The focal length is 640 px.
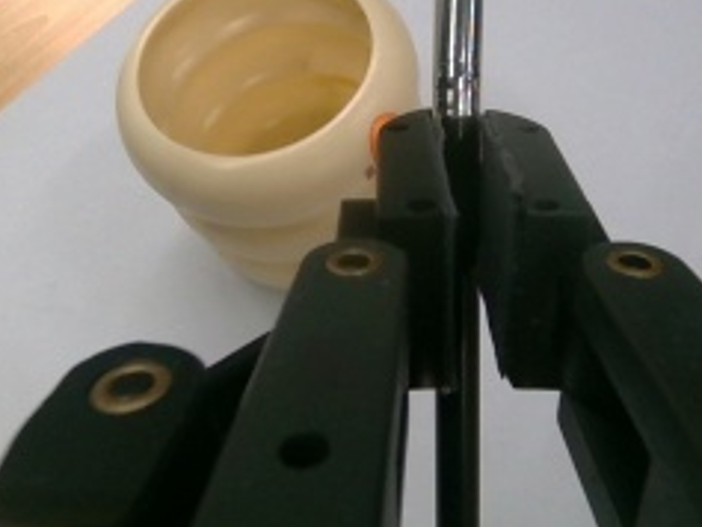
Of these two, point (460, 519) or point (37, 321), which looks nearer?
point (460, 519)

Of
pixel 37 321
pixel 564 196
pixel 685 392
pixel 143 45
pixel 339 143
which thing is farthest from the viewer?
pixel 37 321

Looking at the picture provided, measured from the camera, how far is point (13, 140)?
0.34m

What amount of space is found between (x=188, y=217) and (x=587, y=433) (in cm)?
17.8

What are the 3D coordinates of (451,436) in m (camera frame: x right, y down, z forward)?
(0.017, 0.028, 0.106)

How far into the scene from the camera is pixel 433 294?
90 millimetres

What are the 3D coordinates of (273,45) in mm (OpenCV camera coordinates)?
(-30, -87, 257)

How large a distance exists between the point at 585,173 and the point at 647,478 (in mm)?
236

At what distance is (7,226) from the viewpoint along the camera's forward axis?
0.32 metres

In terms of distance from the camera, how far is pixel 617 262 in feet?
0.26

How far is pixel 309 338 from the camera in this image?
7.0cm

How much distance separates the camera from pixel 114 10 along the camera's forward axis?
15.47 inches

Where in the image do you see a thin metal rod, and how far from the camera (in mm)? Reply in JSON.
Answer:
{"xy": [460, 7], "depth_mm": 112}

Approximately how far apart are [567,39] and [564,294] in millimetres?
260

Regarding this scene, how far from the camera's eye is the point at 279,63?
265mm

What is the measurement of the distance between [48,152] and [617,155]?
278 mm

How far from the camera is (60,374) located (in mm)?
291

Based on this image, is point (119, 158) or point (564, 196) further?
point (119, 158)
